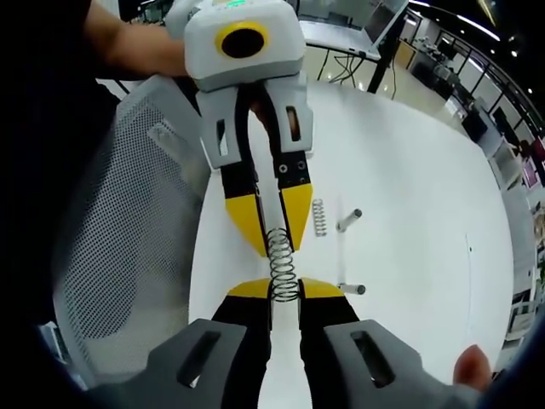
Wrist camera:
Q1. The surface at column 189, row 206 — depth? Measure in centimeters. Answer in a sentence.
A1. The surface at column 189, row 206 lies at roughly 29.1 centimeters from the camera.

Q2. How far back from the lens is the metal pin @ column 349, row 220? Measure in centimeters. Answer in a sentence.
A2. The metal pin @ column 349, row 220 appears at a camera distance of 21.0 centimeters.

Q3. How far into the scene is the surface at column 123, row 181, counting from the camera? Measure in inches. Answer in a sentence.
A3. The surface at column 123, row 181 sits 6.2 inches from the camera.

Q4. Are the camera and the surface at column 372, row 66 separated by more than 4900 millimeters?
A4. no

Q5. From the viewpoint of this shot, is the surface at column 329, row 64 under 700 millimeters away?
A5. no

